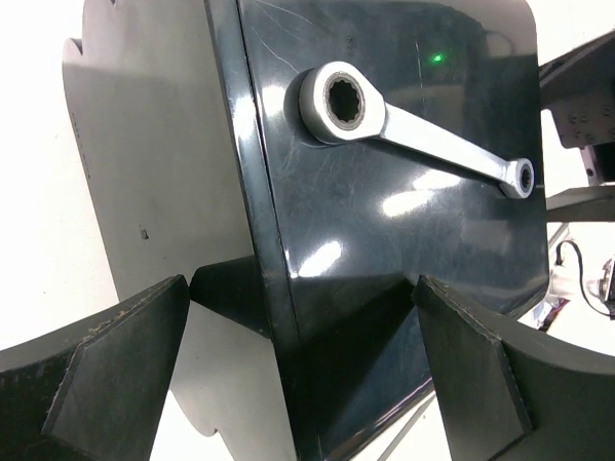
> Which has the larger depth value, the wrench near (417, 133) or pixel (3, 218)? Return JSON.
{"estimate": "pixel (3, 218)"}
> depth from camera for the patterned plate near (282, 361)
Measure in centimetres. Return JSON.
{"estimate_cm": null}
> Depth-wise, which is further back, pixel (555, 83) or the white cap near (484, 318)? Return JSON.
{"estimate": null}
